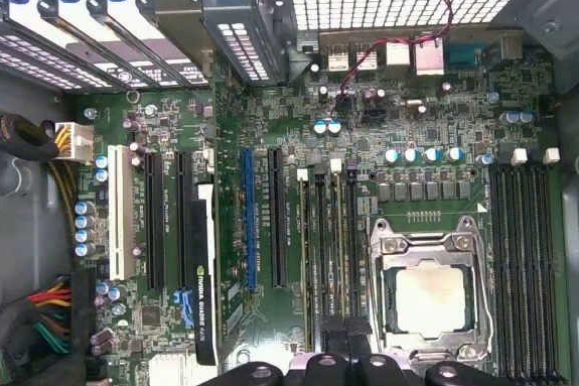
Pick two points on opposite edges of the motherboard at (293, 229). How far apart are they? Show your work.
Actual span ~ 31.8 cm
Opposite edges: (78, 245), (560, 211)
Apparent span = sqrt((560 - 78)**2 + (245 - 211)**2) = 483 px
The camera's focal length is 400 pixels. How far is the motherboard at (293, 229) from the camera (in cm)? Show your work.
Distance from the camera = focal length * actual span / apparent span = 400 * 31.8 / 483 = 26.3 cm
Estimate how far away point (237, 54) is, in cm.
21.1
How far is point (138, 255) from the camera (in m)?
0.262
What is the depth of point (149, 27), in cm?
17.8
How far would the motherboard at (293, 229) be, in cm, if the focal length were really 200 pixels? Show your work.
Distance from the camera = focal length * actual span / apparent span = 200 * 31.8 / 483 = 13.2 cm
